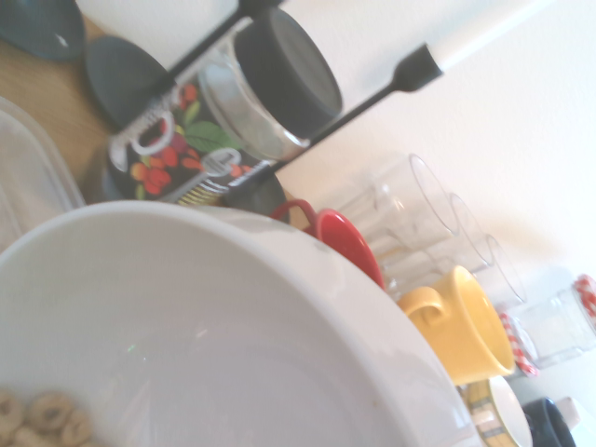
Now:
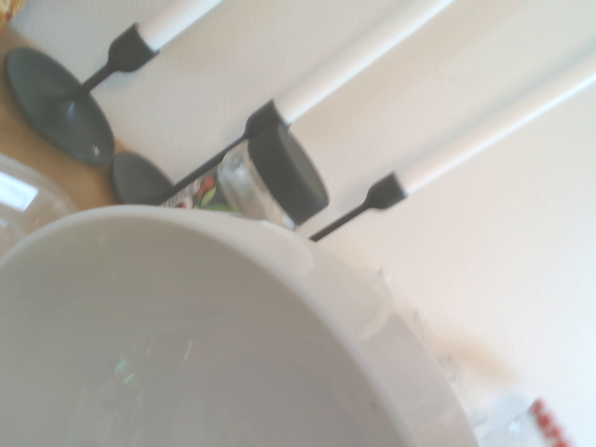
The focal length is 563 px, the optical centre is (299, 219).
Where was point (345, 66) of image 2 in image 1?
out of view
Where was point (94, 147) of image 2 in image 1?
[59, 37]
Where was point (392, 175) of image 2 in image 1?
[423, 47]
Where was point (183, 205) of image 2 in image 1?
[165, 125]
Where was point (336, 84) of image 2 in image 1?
out of view
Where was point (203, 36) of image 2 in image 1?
out of view
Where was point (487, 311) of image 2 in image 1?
[532, 189]
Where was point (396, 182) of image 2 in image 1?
[428, 56]
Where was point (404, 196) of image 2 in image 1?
[438, 74]
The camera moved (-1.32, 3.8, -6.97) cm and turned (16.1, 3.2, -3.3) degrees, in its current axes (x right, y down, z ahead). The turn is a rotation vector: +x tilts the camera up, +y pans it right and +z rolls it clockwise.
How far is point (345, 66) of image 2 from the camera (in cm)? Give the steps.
Match in image 1: out of view, so can't triangulate
Estimated depth ~ 51.1 cm
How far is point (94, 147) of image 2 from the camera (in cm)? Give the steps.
Match in image 1: (59, 37)
Lens distortion: small
With the camera's turn undone = (59, 37) rotated by (-16.1, -3.2, 3.3) degrees = (41, 185)
Shift in x = 41 - 94 = -53 px
Pixels from centre = 41 - 299 = -258 px
Depth = (focal length * move right - pixels from centre * move ahead) / shift = (563 * (-1.32) - (-258) * (-6.97)) / (-53) = (-743.16 - 1798.26) / (-53) = -2541.42 / (-53) = 48.0 cm
